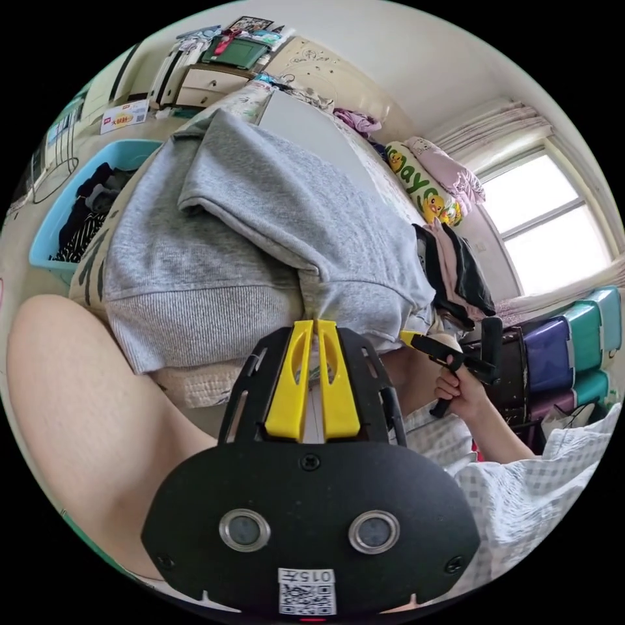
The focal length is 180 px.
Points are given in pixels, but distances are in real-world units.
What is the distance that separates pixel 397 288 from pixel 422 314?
23.5 cm

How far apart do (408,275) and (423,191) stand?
4.926ft

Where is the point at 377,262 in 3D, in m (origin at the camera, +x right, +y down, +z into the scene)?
(0.117, -0.107, 0.319)

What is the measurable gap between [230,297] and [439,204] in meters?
1.81

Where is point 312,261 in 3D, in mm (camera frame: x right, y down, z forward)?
(-1, -67, 206)

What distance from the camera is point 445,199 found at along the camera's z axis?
44.13 inches

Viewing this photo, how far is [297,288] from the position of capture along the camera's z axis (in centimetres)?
22.9

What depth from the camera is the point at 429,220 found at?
1.36 meters

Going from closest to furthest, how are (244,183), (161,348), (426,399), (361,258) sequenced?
(161,348), (244,183), (361,258), (426,399)

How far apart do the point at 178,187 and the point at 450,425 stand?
0.64m

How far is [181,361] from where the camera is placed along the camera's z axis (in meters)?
0.16

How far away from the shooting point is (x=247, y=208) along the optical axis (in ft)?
0.62

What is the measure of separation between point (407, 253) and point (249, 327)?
46.7 centimetres

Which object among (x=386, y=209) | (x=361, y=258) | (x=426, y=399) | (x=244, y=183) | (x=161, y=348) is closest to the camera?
(x=161, y=348)

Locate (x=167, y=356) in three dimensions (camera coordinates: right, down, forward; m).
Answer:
(-0.155, 0.039, 0.155)

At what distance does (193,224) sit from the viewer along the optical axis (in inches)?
6.58

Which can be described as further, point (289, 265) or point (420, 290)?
point (420, 290)

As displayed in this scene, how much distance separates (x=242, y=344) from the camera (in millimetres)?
196

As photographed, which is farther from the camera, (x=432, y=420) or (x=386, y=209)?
(x=386, y=209)

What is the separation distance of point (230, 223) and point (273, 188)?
0.10 meters

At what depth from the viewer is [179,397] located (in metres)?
0.21

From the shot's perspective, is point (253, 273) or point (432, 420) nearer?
point (253, 273)

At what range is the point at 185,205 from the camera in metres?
0.15
